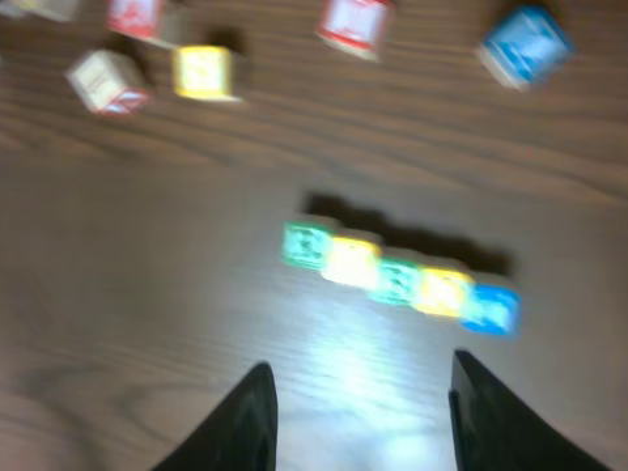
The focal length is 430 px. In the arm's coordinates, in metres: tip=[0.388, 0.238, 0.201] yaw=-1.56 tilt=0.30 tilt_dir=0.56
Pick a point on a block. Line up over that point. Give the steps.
Block: at (527, 46)
Spot straight below the gripper: (399, 234)
Error right in the image: about 0.069 m
Error up in the image: about 0.113 m
Image right, in the arm's axes = (cos(yaw), sin(yaw)) = (cos(-1.56), sin(-1.56)) = (0.011, -1.000)
Image up, in the arm's axes = (-sin(yaw), cos(yaw)) = (1.000, 0.011)
Move = error right * image right + error up * image up = 0.069 * (0.011, -1.000) + 0.113 * (1.000, 0.011) = (0.114, -0.068) m
Target = tip + move = (0.388, 0.238) + (0.114, -0.068) = (0.502, 0.170) m
Length of the move = sqrt(0.114^2 + (-0.068)^2) = 0.133 m
Lined up before the move (within 0.02 m)? 0.133 >= 0.02, so no
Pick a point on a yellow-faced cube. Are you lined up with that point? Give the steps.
Yellow-faced cube: at (202, 60)
Spot straight below the gripper: (399, 234)
Error right in the image: about -0.125 m
Error up in the image: about 0.111 m
Image right, in the arm's axes = (cos(yaw), sin(yaw)) = (cos(-1.56), sin(-1.56)) = (0.011, -1.000)
Image up, in the arm's axes = (-sin(yaw), cos(yaw)) = (1.000, 0.011)
Move = error right * image right + error up * image up = -0.125 * (0.011, -1.000) + 0.111 * (1.000, 0.011) = (0.110, 0.126) m
Target = tip + move = (0.388, 0.238) + (0.110, 0.126) = (0.498, 0.364) m
Length of the move = sqrt(0.110^2 + 0.126^2) = 0.167 m
Lined up (within 0.02 m)? 0.167 >= 0.02, so no
